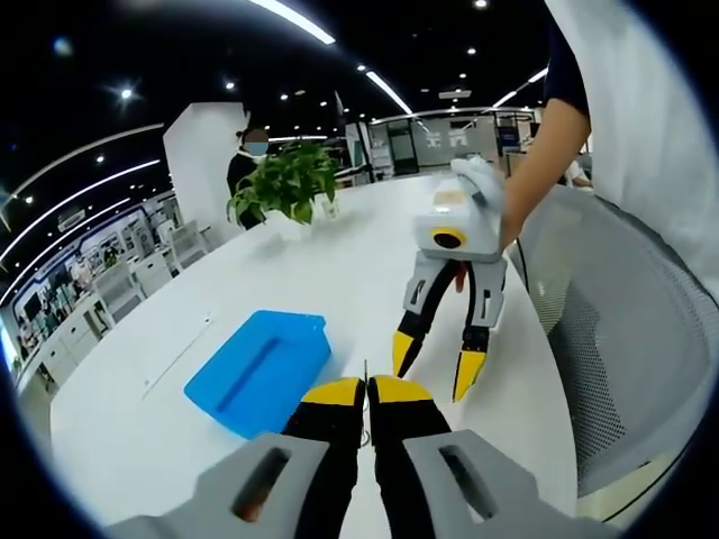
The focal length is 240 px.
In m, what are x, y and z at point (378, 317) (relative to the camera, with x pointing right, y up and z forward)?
(0.020, -0.068, 0.336)

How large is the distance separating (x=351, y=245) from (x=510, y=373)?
1.637ft

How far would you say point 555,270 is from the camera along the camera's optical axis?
29.4 centimetres

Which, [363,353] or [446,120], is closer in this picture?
[363,353]

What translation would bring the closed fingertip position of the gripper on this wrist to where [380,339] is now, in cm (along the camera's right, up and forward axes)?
(1.7, -3.0, 17.8)

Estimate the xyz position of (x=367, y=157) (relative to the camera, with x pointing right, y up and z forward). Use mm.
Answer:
(34, 1010, 1966)

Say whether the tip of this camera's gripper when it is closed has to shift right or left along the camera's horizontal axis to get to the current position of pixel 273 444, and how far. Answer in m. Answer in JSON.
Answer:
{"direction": "left", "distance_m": 0.029}

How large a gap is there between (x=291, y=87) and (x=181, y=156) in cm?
218.1

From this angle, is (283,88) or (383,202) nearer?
(383,202)

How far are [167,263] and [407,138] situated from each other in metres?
5.49

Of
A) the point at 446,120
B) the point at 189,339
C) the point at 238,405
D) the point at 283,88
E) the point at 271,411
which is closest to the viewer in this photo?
the point at 271,411

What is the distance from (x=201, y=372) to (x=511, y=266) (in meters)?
0.50

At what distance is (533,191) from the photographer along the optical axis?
0.648 feet

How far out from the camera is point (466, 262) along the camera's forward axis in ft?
0.69

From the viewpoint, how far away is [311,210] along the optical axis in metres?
0.69

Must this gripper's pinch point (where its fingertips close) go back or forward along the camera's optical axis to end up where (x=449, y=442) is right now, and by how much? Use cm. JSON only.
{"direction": "back", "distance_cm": 6.5}

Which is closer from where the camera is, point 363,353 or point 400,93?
point 363,353

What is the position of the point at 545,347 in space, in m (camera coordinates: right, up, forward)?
(0.208, -0.089, 0.203)

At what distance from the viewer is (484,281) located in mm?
190

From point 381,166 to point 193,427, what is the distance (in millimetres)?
5929

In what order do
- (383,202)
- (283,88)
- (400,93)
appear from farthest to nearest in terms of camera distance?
1. (400,93)
2. (283,88)
3. (383,202)

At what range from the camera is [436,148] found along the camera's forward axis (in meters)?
5.06

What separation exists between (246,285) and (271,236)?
1.514ft

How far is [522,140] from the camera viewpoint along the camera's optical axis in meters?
4.32

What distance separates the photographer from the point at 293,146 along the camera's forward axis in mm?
694

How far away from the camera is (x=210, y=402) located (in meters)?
0.21

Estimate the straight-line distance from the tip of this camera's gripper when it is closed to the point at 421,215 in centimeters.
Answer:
12.4
